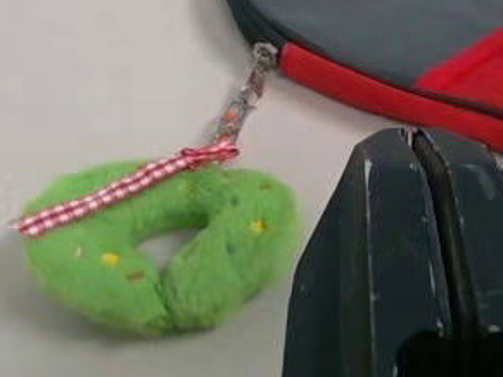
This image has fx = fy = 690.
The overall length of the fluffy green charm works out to 6.5 cm.
